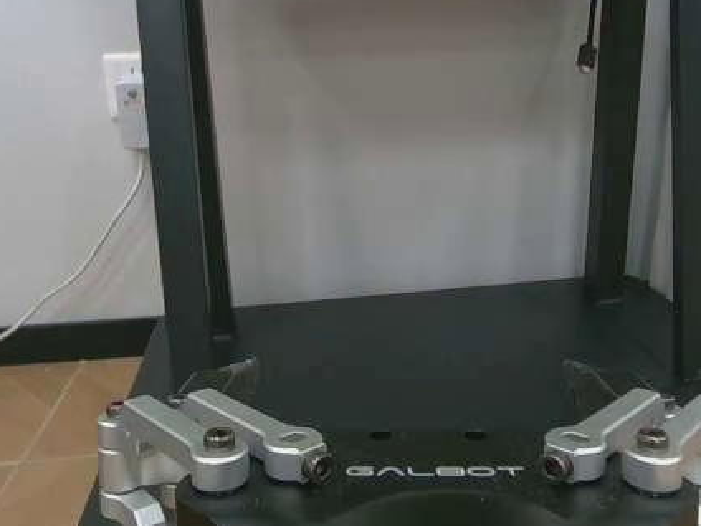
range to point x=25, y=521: 26.7 in.
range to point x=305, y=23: 32.8 in.
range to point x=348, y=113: 34.6 in.
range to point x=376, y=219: 36.8 in.
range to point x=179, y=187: 23.6 in.
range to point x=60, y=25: 32.2 in.
